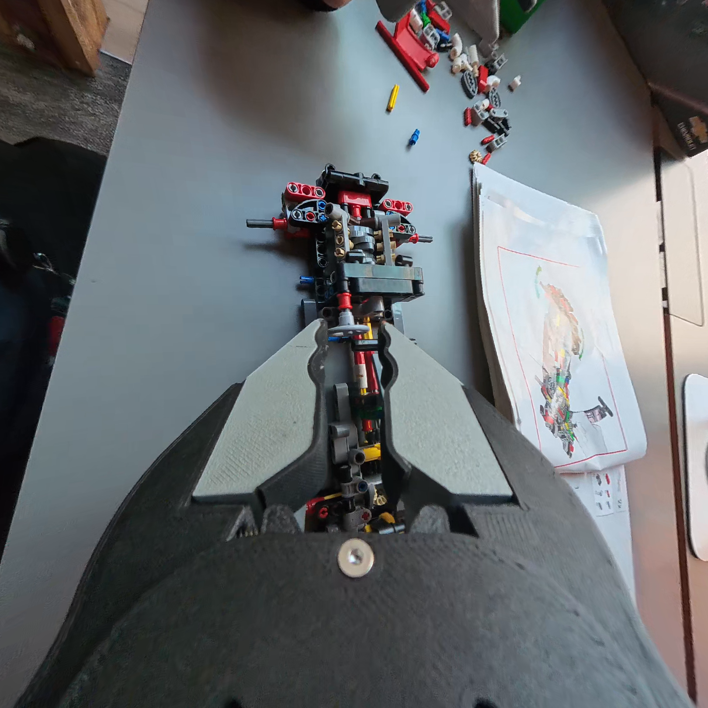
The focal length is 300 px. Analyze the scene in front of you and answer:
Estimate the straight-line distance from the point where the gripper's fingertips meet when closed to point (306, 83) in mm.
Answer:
189

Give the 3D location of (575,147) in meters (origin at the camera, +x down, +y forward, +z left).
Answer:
(-0.234, 0.337, -0.252)

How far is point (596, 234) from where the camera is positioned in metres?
0.33

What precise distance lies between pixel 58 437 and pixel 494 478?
0.18m

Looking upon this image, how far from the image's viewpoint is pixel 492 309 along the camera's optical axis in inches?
9.20

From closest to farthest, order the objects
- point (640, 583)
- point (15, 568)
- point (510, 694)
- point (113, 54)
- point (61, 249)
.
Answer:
1. point (510, 694)
2. point (15, 568)
3. point (61, 249)
4. point (640, 583)
5. point (113, 54)

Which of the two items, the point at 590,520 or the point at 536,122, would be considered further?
the point at 536,122

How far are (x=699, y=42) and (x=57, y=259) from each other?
77.3 centimetres

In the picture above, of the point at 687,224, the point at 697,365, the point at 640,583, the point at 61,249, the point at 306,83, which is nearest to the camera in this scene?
the point at 306,83

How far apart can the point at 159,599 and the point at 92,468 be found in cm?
13.6

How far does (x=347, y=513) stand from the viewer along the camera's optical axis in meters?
0.15

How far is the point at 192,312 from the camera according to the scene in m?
0.17

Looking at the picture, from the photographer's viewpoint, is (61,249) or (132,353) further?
(61,249)

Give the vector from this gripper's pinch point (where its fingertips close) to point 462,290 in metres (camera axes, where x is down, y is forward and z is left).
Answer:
(-0.038, 0.094, -0.091)

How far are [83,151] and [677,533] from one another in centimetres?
71.6

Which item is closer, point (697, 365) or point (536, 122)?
point (536, 122)

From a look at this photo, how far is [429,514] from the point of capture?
2.33 inches

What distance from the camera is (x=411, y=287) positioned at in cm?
16.7

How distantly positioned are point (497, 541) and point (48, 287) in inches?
13.81

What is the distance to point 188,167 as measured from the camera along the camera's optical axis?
172mm

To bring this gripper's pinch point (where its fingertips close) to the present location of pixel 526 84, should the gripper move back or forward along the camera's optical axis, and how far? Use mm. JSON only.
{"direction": "forward", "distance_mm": 160}

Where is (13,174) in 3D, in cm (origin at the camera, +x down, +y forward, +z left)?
(-16.3, 27.0, 31.0)

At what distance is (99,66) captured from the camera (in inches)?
32.15

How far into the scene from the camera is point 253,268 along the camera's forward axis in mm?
181

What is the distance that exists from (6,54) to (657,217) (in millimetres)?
1449

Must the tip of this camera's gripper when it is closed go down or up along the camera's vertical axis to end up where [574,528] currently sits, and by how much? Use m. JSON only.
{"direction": "down", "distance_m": 0.048}

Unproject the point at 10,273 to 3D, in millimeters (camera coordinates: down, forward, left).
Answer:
(-66, 244, 282)
